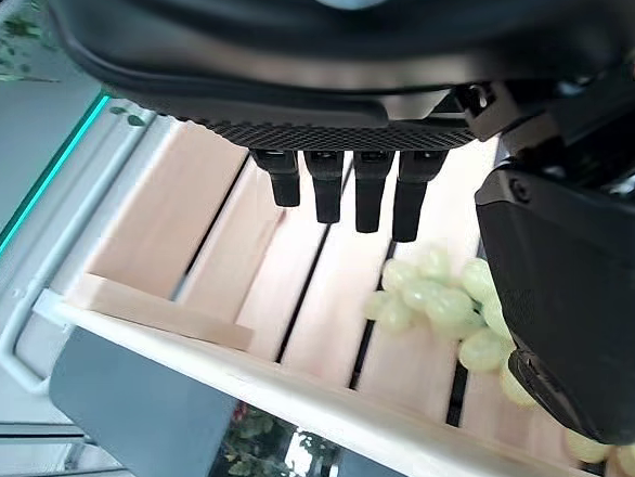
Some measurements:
1. Check if the point at (202, 216) is closer to camera than the point at (471, 461).
No.
2. The point at (495, 417) to the point at (575, 324), how far? Answer in a sentence.
As the crow flies, the point at (495, 417) to the point at (575, 324) is 15.7 centimeters.
3. Which is farther out, the point at (495, 417) or the point at (534, 130)? Answer in a sentence.
Of the two, the point at (495, 417) and the point at (534, 130), the farther is the point at (495, 417).
